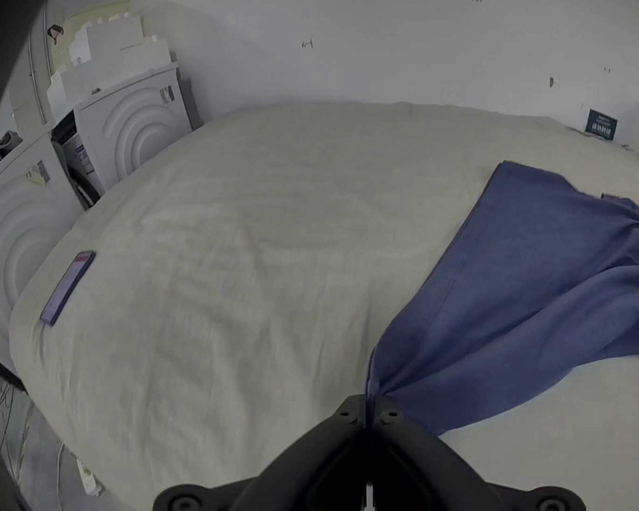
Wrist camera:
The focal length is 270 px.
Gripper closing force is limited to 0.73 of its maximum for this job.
Checking: how far is pixel 236,428 from my camera right now? Use inches.
6.6 inches from the camera.
How far off is pixel 288,264 from whoever took this picture? Use inches.
11.2 inches from the camera.
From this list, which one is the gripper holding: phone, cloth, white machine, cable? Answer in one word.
Cloth
Estimate depth: pixel 511,331. Use inches.
6.6 inches.
Which one's nearer, the shirt @ 552,281 or pixel 510,155?
the shirt @ 552,281
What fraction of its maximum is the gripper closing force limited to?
The gripper closing force is limited to 0.73 of its maximum.
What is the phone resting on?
The phone is resting on the pale fabric-covered surface.
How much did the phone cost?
Can't tell from the photo.
